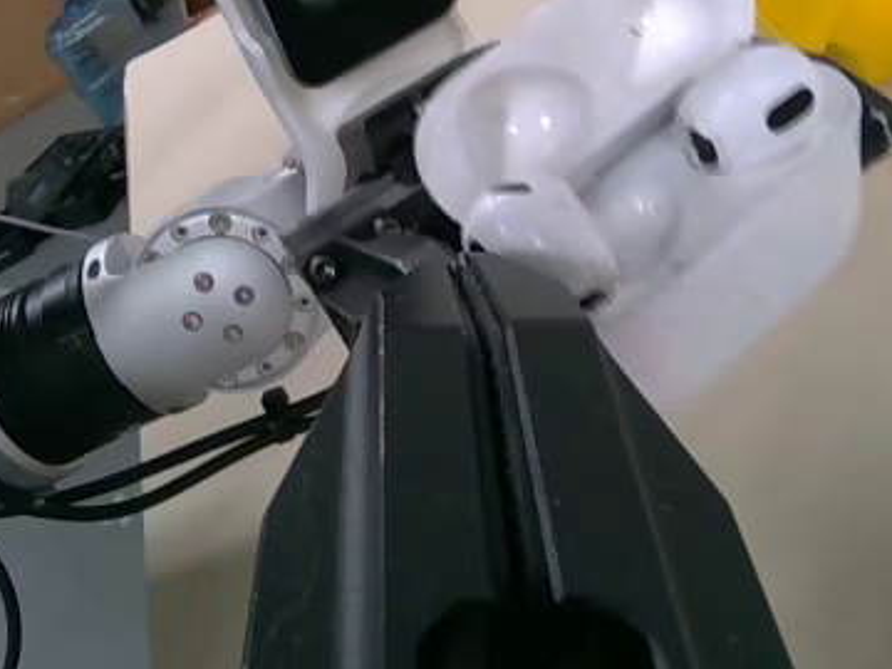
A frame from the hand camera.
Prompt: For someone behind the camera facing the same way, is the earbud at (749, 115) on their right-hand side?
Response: yes

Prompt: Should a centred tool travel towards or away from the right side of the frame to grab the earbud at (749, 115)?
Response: towards

